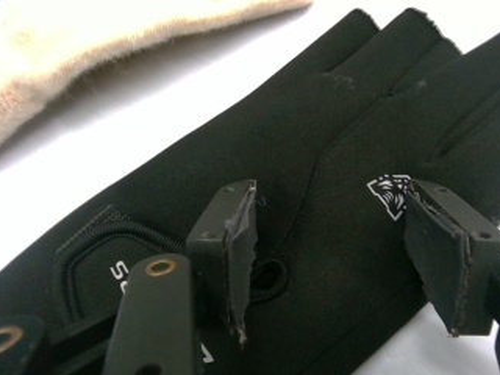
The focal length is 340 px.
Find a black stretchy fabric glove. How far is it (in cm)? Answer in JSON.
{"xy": [380, 113], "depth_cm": 12.1}
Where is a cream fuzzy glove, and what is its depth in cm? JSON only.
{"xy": [41, 39], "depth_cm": 13.2}
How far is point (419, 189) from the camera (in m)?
0.093
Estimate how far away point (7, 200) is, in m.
0.133
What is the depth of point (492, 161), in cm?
10.6
